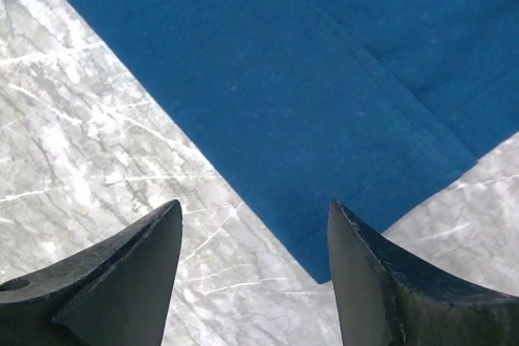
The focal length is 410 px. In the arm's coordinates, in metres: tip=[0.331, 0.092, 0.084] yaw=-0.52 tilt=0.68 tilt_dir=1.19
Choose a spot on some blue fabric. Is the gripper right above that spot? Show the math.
Blue fabric: at (346, 56)
Going straight down, the gripper lands at: (273, 170)
Offset right in the picture ≈ 0.035 m
Offset up in the picture ≈ 0.058 m
Picture right, in the arm's axes = (cos(yaw), sin(yaw)) = (cos(-0.52), sin(-0.52)) = (0.868, -0.497)
Picture up, in the arm's axes = (-sin(yaw), cos(yaw)) = (0.497, 0.868)
Move = offset right × picture right + offset up × picture up = 0.035 × (0.868, -0.497) + 0.058 × (0.497, 0.868) = (0.059, 0.033) m
Goal = tip + move = (0.331, 0.092) + (0.059, 0.033) = (0.390, 0.125) m
Distance to move = √(0.059² + 0.033²) = 0.068 m
Lined up (within 0.02 m)? 0.068 ≥ 0.02, so no
